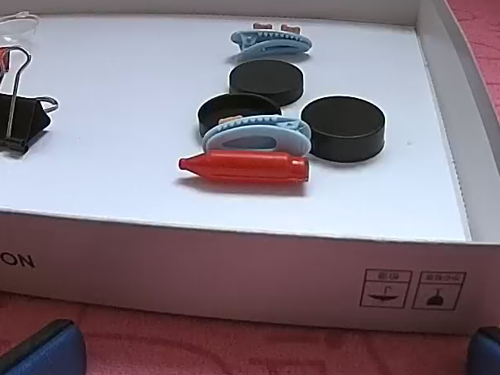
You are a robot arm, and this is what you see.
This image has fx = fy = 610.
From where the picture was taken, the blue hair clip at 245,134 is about 21.7 cm away.
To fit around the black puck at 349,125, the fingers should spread 2.8 cm.
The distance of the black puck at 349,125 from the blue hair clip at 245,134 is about 4.0 cm.
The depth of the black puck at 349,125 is 22.7 cm.
